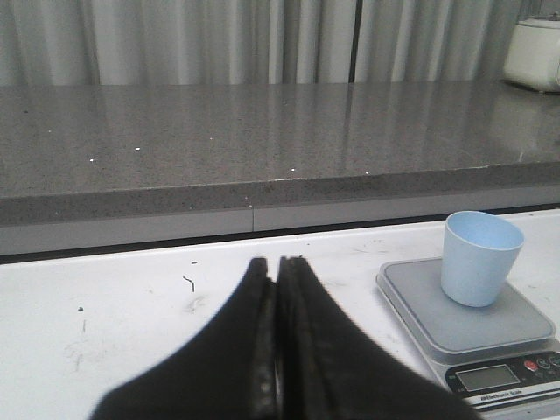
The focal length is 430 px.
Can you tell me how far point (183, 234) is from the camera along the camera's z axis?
0.618m

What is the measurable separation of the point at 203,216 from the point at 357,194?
231 millimetres

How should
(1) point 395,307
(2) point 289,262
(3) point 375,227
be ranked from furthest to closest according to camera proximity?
(3) point 375,227 → (1) point 395,307 → (2) point 289,262

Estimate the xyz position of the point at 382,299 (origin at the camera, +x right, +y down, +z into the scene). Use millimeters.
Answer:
(125, 134, 528)

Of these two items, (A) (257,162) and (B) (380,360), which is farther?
(A) (257,162)

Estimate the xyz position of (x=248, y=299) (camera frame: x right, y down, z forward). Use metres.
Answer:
(-0.007, 0.025, 0.097)

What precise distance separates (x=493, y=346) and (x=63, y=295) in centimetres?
47.8

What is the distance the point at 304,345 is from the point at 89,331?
1.505 feet

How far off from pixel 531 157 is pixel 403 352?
0.444 m

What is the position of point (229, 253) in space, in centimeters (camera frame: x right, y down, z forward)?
(-7.2, 8.9, 60.7)

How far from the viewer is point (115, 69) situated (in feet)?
3.549

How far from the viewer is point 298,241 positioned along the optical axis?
0.640m

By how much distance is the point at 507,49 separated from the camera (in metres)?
1.277

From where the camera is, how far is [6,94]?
3.226 ft

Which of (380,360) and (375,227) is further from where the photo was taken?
(375,227)

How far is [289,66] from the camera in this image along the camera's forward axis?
1.195 meters

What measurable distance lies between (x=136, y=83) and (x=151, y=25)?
0.495ft

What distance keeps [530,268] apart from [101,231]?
23.25 inches

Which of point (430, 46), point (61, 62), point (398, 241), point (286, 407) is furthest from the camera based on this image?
point (430, 46)

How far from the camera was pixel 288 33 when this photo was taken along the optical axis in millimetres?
1156

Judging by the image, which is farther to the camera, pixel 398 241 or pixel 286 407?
pixel 398 241

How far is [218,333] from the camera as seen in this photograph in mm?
79

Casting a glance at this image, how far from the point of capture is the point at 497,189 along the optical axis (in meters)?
0.711
